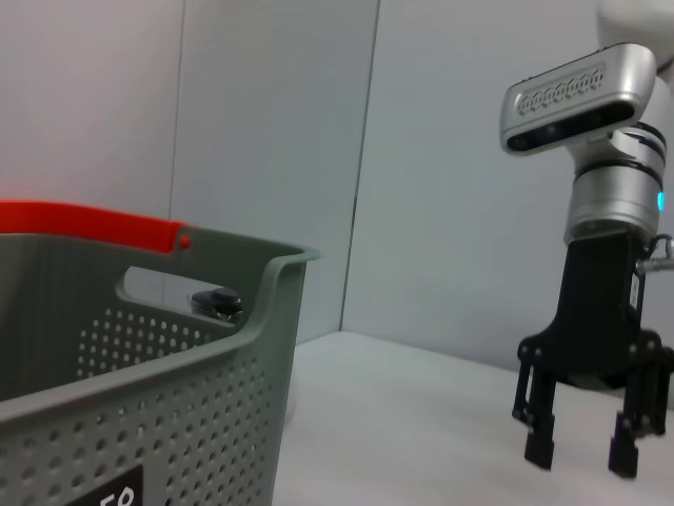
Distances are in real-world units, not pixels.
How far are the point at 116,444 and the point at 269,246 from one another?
183mm

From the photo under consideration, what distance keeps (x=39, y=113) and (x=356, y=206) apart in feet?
1.752

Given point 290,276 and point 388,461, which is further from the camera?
point 388,461

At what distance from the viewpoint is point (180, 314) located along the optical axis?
17.92 inches

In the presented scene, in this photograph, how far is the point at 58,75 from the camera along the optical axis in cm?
49.3

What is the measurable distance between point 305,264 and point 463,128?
0.581 meters

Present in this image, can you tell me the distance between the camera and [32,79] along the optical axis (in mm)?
475

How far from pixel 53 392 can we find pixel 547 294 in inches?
29.29

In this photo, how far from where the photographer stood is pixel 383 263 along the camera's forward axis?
945mm

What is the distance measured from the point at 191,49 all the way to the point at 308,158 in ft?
0.798

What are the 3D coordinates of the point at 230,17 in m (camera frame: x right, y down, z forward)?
(-0.100, -0.241, 0.647)

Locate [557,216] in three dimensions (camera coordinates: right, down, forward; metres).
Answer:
(0.296, -0.053, 0.841)

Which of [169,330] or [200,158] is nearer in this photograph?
[169,330]

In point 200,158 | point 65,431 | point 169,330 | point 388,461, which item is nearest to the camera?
point 65,431

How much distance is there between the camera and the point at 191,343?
0.451m

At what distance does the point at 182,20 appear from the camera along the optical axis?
0.593 m

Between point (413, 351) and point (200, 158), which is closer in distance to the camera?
point (200, 158)

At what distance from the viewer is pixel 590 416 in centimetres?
73.0

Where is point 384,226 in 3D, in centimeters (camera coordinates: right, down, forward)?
(8.0, -4.6, 93.8)

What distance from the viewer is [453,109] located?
2.891 ft

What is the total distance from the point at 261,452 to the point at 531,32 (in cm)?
68.6

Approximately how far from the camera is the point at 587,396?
2.636 ft

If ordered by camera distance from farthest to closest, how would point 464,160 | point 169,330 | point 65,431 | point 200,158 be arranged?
point 464,160, point 200,158, point 169,330, point 65,431
